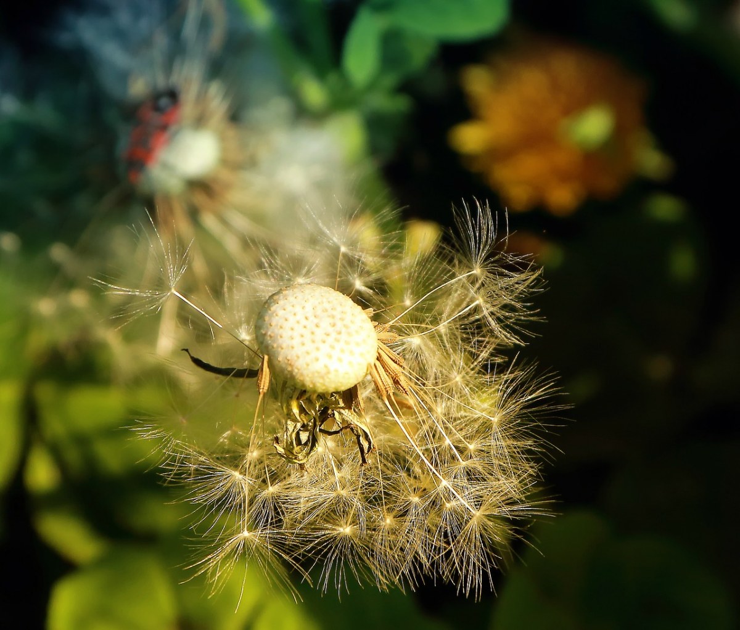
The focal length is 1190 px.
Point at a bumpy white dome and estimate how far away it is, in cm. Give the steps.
Pixel: (316, 338)
Edge pixels: (259, 310), (369, 365)
Span in the image = sqrt((369 - 259)**2 + (365 - 310)**2) = 123 px
Actual span ~ 1.1 cm
Depth = focal length * actual span / span in the image = 1190 * 1.1 / 123 = 10.6 cm
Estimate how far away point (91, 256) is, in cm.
15.1
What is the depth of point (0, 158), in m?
0.156
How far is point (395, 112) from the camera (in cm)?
16.1
